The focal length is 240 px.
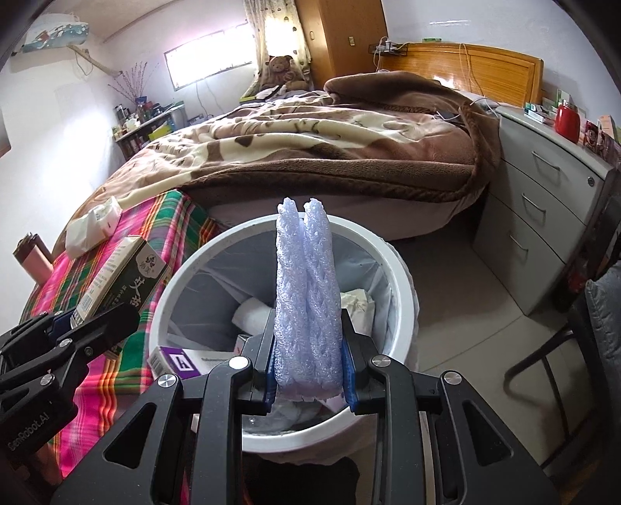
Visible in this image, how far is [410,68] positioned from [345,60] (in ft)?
1.848

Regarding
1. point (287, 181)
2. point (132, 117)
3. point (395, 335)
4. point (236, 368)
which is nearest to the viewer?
point (236, 368)

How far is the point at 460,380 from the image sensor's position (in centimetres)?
6.1

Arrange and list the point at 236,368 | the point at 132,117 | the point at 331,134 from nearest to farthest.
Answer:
1. the point at 236,368
2. the point at 331,134
3. the point at 132,117

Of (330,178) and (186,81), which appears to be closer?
(330,178)

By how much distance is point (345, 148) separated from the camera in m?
0.556

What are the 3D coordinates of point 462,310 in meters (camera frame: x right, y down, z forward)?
(0.522, 0.171, 0.654)

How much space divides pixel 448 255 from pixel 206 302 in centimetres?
87.5

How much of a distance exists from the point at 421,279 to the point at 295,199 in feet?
1.784

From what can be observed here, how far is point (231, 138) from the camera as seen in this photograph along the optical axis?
68.6 centimetres

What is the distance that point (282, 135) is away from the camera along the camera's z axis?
0.595 m

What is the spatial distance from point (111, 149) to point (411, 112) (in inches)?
99.92

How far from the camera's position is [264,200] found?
0.502 m

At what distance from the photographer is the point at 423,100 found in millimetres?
664

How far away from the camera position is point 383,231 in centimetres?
58.3

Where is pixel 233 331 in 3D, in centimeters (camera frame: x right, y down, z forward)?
(-9.5, 9.9, 30.4)

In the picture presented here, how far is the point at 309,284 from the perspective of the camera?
0.108m

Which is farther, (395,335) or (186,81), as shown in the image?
(186,81)

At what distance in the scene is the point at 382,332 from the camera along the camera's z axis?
7.98 inches

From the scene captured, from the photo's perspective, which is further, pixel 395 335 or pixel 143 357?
pixel 143 357

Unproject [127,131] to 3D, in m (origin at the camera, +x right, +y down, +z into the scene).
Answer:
(-1.802, -1.297, 1.691)

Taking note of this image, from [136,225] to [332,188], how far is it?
0.402m

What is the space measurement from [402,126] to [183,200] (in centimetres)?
64.6
